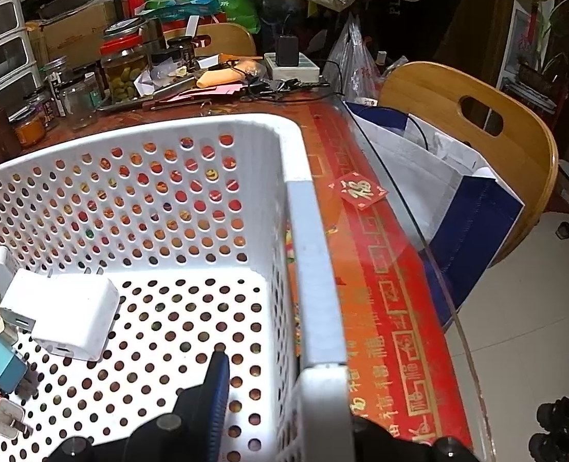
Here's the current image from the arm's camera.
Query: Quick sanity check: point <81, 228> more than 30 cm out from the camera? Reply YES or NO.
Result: NO
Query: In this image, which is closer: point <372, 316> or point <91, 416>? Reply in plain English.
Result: Point <91, 416> sits closer.
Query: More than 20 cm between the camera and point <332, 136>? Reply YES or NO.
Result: YES
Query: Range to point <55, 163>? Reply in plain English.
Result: 17.0 cm from the camera.
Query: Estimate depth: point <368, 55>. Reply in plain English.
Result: Around 71.8 cm.
